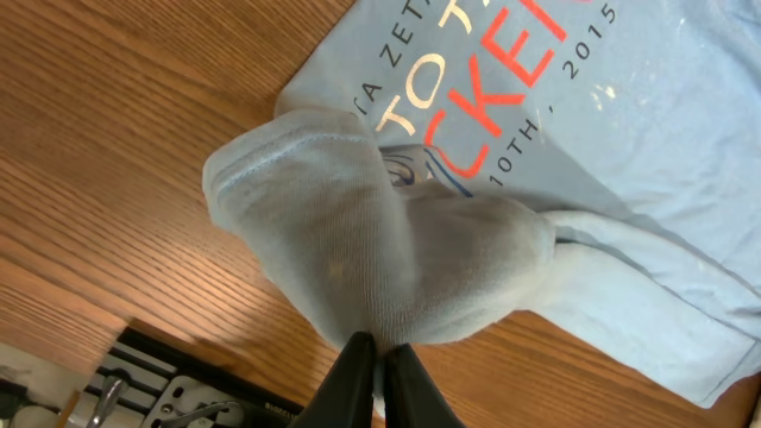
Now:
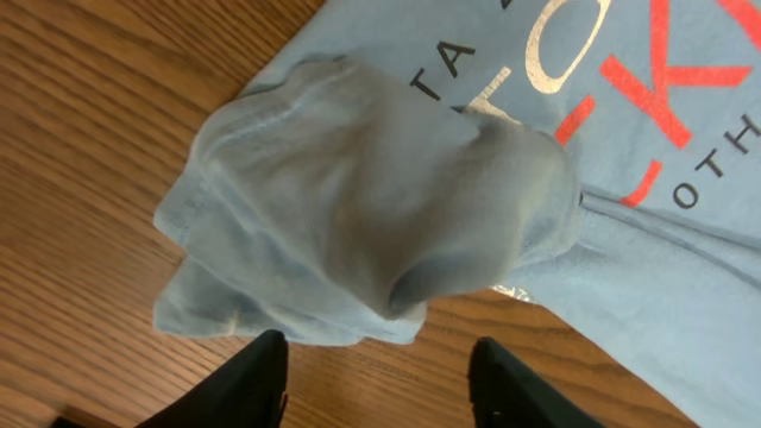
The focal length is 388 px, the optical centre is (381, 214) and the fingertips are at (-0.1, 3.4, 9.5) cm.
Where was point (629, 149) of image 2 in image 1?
[468, 138]
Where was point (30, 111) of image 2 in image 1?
[132, 124]
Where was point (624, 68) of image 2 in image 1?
[460, 95]
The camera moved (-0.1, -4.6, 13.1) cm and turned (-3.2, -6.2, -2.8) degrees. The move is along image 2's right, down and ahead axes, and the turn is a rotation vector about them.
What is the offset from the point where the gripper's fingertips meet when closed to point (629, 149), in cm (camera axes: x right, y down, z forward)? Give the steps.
In image 1: (468, 138)
Lens distortion: small
With the camera's turn undone = (468, 138) rotated by (3.2, 6.2, 2.8) degrees = (519, 118)
Disparity in x = 519 - 629 = -110 px
Pixels from centre = 519 - 381 = 138 px
Depth = (focal length · move right - pixels from centre · move ahead) / disparity = (388 · (-0.1) - 138 · 13.1) / (-110) = (-38.8 - 1807.8) / (-110) = -1846.6 / (-110) = 16.8 cm
Right of the camera ≈ 10.9 cm
Down from the camera ≈ -2.9 cm
From the fingertips = (right, down, depth) - fingertips = (10.9, -2.9, 16.8) - (-0.1, 3.4, 9.5) = (11.0, -6.3, 7.3) cm
Is that point where the fingertips would close? no
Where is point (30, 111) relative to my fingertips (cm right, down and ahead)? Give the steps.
In image 1: (132, 124)
Lens distortion: small
With the camera's turn undone = (132, 124) rotated by (3.2, 6.2, 2.8) degrees = (189, 96)
Disparity in x = 189 - 30 = 159 px
Pixels from centre = 189 - 381 = -192 px
Depth = (focal length · move right - pixels from centre · move ahead) / disparity = (388 · (-0.1) - (-192) · 13.1) / 159 = (-38.8 - (-2515.2)) / 159 = 2476.4 / 159 = 15.6 cm
Right of the camera ≈ -14.3 cm
Down from the camera ≈ -4.2 cm
From the fingertips = (right, down, depth) - fingertips = (-14.3, -4.2, 15.6) - (-0.1, 3.4, 9.5) = (-14.2, -7.6, 6.1) cm
Is that point where the fingertips would close? no
